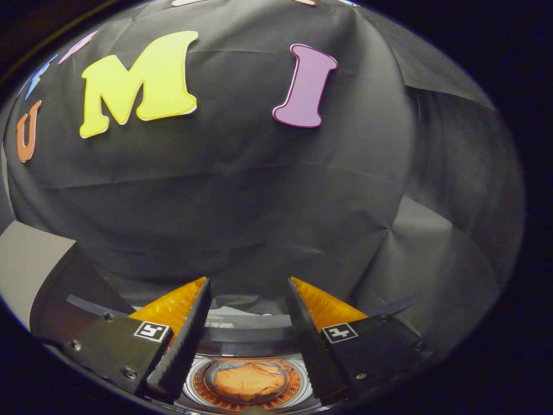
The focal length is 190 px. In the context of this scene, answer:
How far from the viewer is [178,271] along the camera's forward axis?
647mm

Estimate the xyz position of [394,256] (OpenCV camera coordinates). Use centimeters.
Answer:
(38.9, 17.2, 50.9)

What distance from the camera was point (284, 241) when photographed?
64.2 cm

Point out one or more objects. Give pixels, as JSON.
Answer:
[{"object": "dark slanted panel", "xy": [69, 288]}, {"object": "washing machine drum", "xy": [193, 387]}]

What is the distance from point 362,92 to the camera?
37.9 cm

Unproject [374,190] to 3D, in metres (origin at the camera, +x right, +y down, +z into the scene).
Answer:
(0.291, -0.059, 0.506)

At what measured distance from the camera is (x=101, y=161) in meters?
0.319

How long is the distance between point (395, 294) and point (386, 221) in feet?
0.920

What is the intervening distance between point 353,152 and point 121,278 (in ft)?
3.531

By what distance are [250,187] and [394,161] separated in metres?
0.427

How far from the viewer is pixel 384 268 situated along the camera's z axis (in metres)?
0.540

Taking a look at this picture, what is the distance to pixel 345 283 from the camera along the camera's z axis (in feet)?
2.167

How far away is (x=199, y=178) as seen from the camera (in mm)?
434

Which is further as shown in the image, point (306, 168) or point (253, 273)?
point (253, 273)

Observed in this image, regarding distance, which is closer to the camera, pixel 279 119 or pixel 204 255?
pixel 279 119

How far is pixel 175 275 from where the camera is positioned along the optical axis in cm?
66.1

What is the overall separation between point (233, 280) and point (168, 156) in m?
0.633

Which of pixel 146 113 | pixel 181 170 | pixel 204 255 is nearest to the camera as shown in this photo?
pixel 146 113
